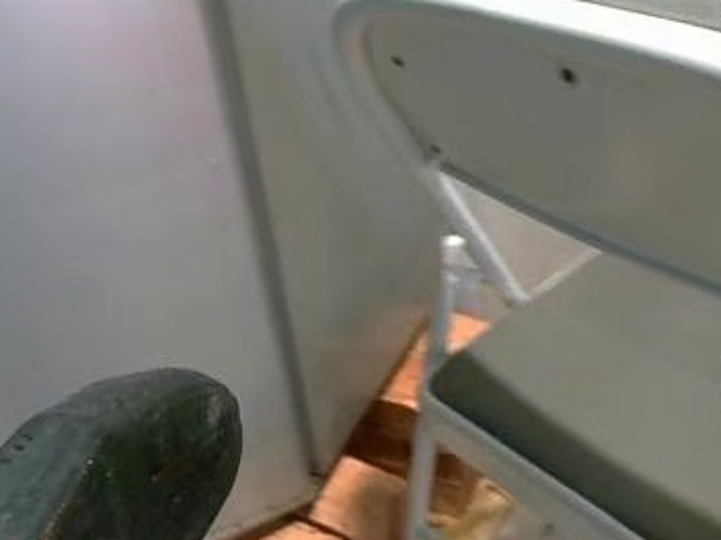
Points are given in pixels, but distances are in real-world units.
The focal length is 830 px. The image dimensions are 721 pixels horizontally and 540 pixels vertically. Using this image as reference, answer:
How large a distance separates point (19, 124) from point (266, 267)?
0.224m

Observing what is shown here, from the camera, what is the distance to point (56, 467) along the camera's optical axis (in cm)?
6.9

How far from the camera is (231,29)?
60.6cm

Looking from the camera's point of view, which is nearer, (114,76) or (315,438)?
(114,76)

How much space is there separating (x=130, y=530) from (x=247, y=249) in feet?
1.962

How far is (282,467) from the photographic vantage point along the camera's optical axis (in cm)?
79.8

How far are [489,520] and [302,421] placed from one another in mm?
364

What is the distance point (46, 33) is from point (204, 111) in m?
0.114

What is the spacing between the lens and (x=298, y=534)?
0.817 metres

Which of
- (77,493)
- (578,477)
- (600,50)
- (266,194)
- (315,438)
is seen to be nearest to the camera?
(77,493)

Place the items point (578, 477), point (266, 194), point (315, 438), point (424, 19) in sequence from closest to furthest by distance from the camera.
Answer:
point (424, 19)
point (578, 477)
point (266, 194)
point (315, 438)

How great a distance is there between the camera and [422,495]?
0.787m

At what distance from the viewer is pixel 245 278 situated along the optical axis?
0.678 meters

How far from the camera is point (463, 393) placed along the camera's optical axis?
63.5 centimetres

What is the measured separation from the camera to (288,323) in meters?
0.742

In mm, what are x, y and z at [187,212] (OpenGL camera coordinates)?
(-128, 42, -629)

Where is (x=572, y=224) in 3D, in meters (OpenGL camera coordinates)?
(0.125, 0.026, -0.487)

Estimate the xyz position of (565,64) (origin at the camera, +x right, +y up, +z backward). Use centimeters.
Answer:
(8.7, 8.6, -35.4)

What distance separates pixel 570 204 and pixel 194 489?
1.319 ft

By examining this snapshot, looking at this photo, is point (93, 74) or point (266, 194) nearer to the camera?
point (93, 74)

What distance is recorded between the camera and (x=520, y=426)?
0.594 metres

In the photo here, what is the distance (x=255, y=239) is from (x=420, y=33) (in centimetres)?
28.5

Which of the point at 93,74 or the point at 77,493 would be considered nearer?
the point at 77,493
